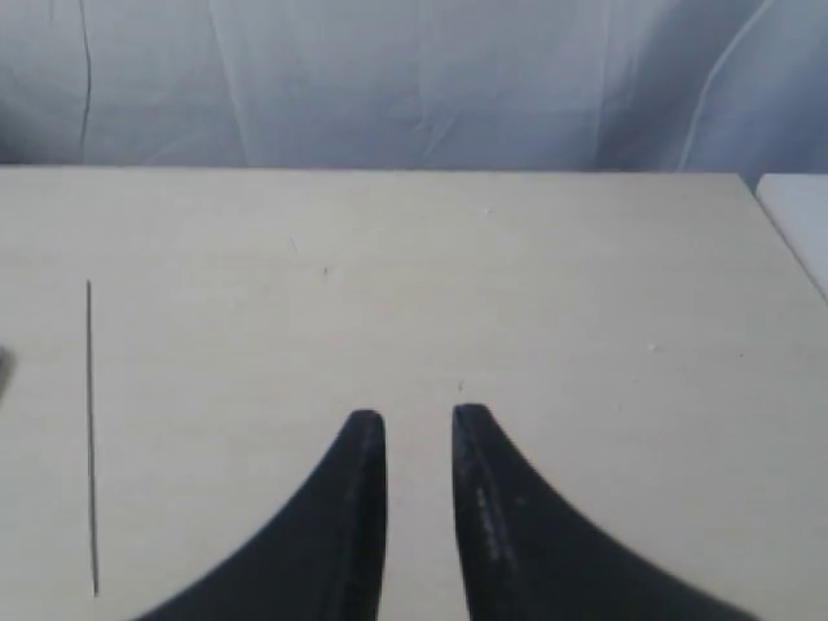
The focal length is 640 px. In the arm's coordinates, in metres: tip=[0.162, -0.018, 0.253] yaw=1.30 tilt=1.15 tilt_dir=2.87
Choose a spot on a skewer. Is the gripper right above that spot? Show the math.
Skewer: pixel (91, 441)
Spot straight below the gripper: below the image
Gap right in the image ~ -0.229 m
Gap up in the image ~ 0.197 m
Image right, in the arm's axes = (cos(yaw), sin(yaw)) = (cos(1.30), sin(1.30)) = (0.267, 0.964)
Image up, in the arm's axes = (-sin(yaw), cos(yaw)) = (-0.964, 0.267)
Move = gap right * image right + gap up * image up = -0.229 * (0.267, 0.964) + 0.197 * (-0.964, 0.267) = (-0.251, -0.168) m
New position = tip + move = (0.162, -0.018) + (-0.251, -0.168) = (-0.089, -0.186) m
Length of the move = sqrt((-0.251)**2 + (-0.168)**2) = 0.302 m
Lined up (within 0.02 m)? 0.302 >= 0.02, so no
